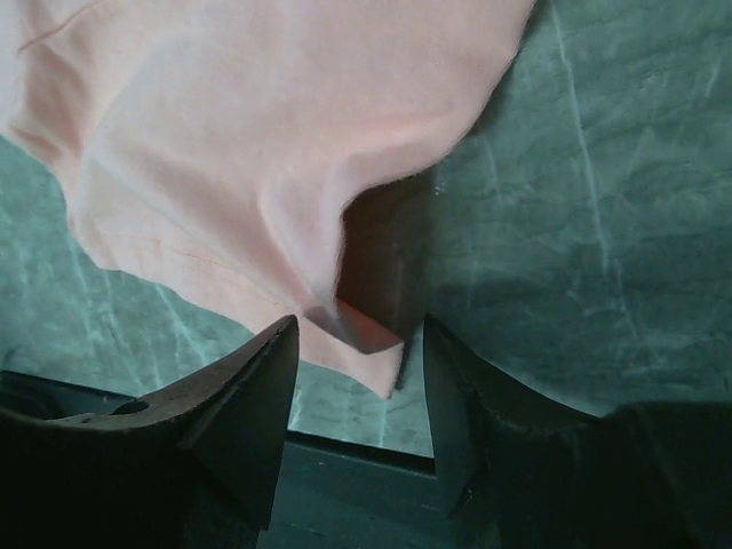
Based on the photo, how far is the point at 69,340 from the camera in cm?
32.4

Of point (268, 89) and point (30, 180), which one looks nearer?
point (268, 89)

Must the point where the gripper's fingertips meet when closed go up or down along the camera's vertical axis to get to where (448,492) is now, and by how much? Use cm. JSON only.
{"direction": "down", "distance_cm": 2.9}

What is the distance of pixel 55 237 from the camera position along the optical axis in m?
0.266

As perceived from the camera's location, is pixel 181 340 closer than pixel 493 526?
No

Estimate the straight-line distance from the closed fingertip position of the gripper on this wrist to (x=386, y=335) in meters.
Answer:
0.015

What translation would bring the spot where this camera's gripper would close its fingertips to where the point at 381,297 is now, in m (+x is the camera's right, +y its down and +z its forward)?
(0.007, -0.009, 0.008)

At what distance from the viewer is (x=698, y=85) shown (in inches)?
3.57

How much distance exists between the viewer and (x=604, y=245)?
113 mm

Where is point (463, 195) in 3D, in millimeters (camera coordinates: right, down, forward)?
(25, -22, 126)

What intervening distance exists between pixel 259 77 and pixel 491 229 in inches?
3.35

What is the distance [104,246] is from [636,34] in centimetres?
22.8

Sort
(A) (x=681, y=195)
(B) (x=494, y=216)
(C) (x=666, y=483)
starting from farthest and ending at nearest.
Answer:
(B) (x=494, y=216) > (A) (x=681, y=195) > (C) (x=666, y=483)

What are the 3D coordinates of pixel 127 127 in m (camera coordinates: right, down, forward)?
(-0.097, -0.056, 0.174)

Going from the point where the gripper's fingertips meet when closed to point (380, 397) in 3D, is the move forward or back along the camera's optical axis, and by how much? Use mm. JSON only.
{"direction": "forward", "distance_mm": 31}

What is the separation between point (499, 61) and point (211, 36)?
0.093m

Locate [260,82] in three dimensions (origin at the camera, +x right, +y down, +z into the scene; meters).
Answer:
(-0.036, -0.059, 0.140)

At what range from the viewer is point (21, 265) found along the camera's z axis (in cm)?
31.1

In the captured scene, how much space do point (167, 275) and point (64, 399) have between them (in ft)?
0.883

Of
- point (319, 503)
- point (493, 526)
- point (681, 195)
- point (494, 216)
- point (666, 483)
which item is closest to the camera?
point (666, 483)

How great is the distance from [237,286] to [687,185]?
0.157 meters

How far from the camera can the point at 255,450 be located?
0.096 meters

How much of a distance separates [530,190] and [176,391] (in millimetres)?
95

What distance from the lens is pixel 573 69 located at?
0.329ft

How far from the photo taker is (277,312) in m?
0.181

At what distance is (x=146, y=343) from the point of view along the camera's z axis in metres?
0.264

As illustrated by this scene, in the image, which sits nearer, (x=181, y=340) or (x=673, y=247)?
(x=673, y=247)
